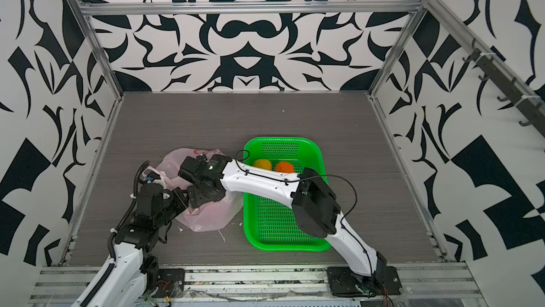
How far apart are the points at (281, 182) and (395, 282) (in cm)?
51.0
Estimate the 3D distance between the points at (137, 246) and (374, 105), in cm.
115.4
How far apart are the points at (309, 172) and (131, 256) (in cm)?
41.2
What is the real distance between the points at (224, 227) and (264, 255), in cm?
14.4
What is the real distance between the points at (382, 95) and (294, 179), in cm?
91.9
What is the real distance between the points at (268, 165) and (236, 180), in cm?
35.3
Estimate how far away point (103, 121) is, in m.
1.20
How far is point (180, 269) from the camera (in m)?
0.78
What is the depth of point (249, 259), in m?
0.80
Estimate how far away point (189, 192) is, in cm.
81.6
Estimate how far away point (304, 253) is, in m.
0.81
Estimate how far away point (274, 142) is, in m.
0.97
